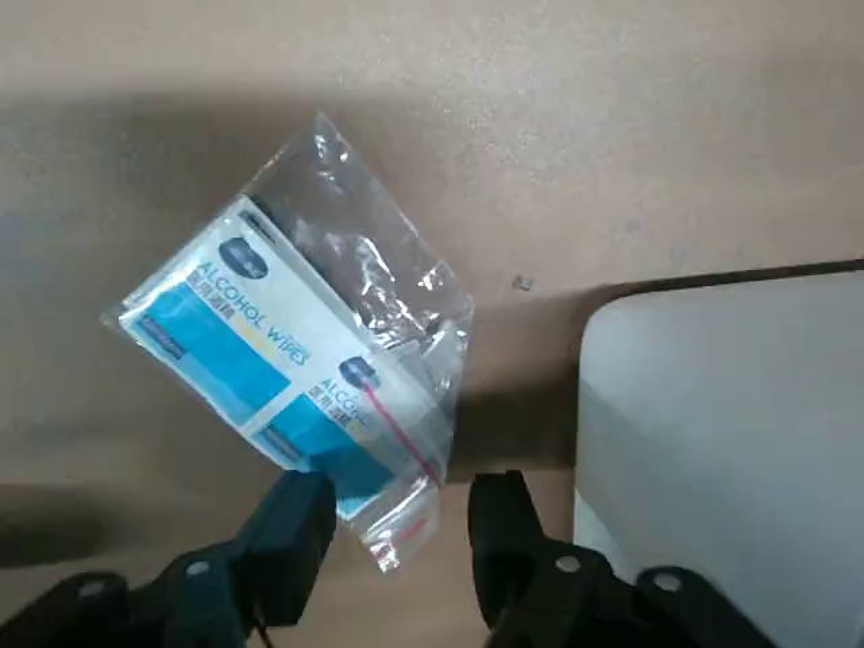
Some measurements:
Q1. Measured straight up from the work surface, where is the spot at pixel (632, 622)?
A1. 9.6 centimeters

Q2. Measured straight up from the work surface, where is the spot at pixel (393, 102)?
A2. 0.0 centimeters

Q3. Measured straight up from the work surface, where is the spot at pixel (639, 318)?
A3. 2.1 centimeters

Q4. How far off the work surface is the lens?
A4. 15.6 centimeters

